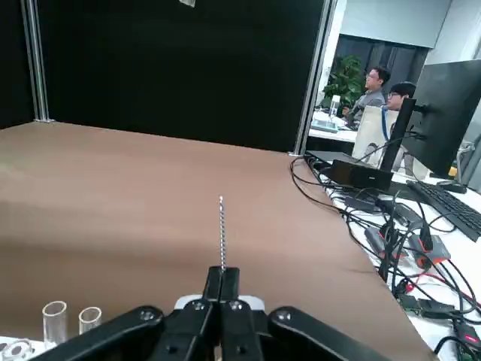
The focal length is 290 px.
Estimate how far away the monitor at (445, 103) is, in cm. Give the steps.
Physical span ≈ 31.9 cm
Edges: (427, 167), (457, 61)
Span in pixels = √((457 - 427)² + (167 - 61)²) = 110 px
Distance from the camera = focal length × physical span / span in pixels = 290 × 31.9 / 110 = 84.1 cm
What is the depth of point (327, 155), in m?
1.187
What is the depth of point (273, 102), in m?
1.245
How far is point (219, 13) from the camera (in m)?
1.128
